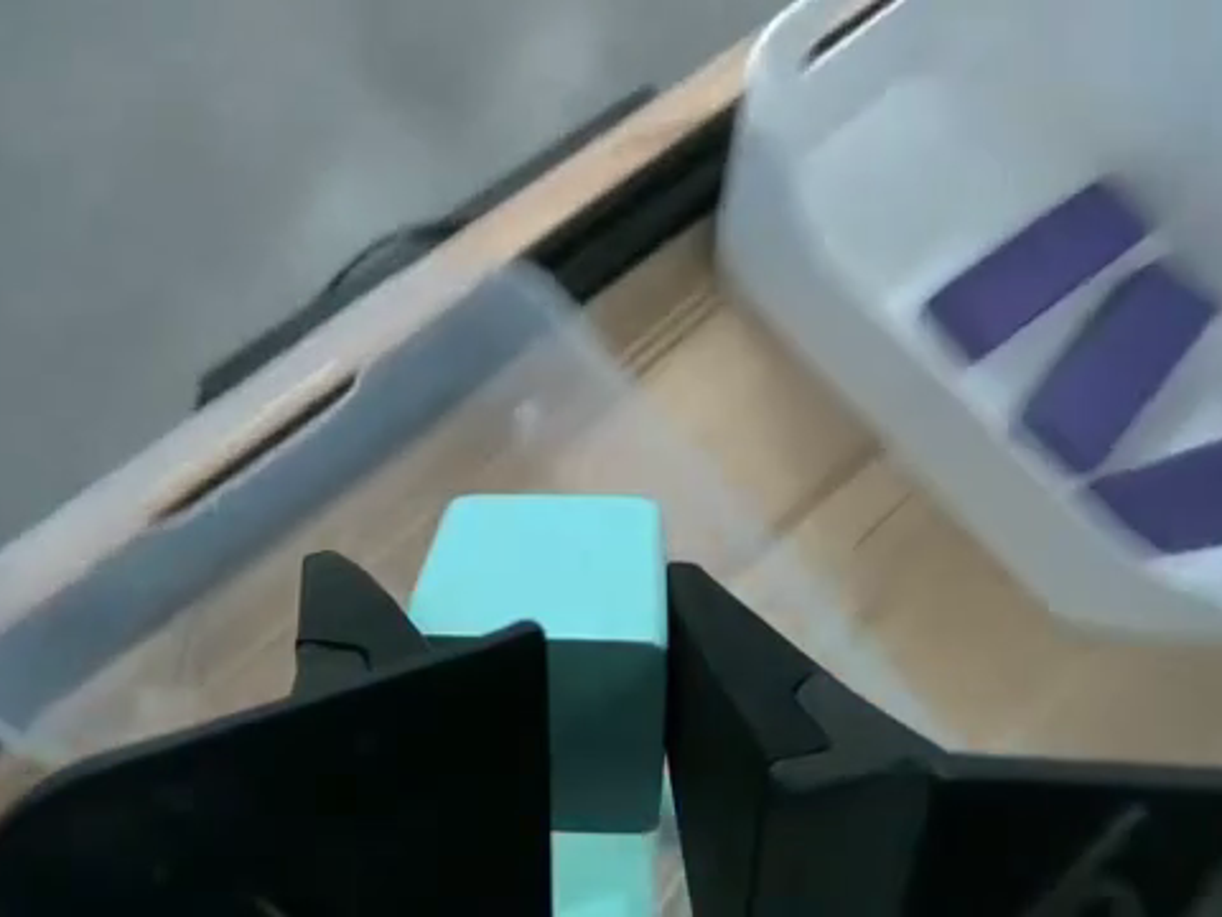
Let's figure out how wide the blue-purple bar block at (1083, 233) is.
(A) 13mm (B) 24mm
B
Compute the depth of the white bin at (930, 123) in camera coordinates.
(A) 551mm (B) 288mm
B
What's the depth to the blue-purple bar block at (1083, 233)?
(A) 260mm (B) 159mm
A
